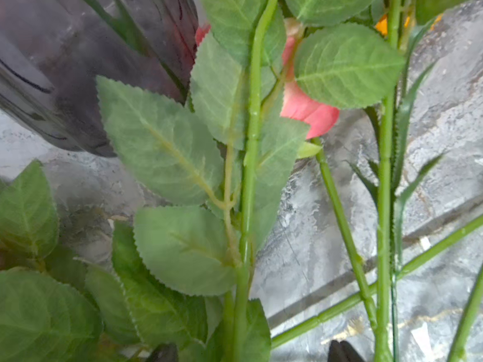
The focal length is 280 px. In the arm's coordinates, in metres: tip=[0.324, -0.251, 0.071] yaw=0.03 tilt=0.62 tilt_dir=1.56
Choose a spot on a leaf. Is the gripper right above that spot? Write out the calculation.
Leaf: pixel (26, 323)
Where the gripper would land: (250, 324)
Gap right in the picture ≈ -0.086 m
Gap up in the picture ≈ 0.005 m
Picture right, in the arm's axes = (cos(yaw), sin(yaw)) = (cos(0.03), sin(0.03)) = (1.000, 0.030)
Picture up, in the arm's axes = (-sin(yaw), cos(yaw)) = (-0.030, 1.000)
Move = gap right × picture right + gap up × picture up = -0.086 × (1.000, 0.030) + 0.005 × (-0.030, 1.000) = (-0.086, 0.002) m
Goal = tip + move = (0.324, -0.251) + (-0.086, 0.002) = (0.238, -0.249) m
Length of the move = √((-0.086)² + 0.002²) = 0.086 m
Lined up (within 0.02 m)? 0.086 ≥ 0.02, so no
